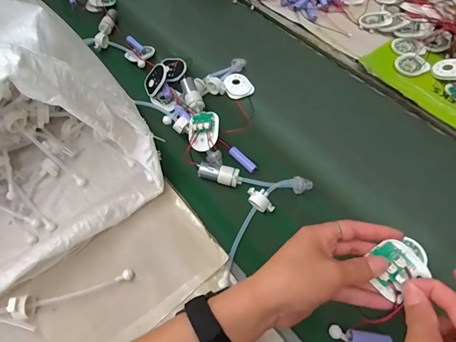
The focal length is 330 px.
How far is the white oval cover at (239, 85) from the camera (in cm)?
59.5
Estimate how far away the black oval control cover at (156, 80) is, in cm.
58.8
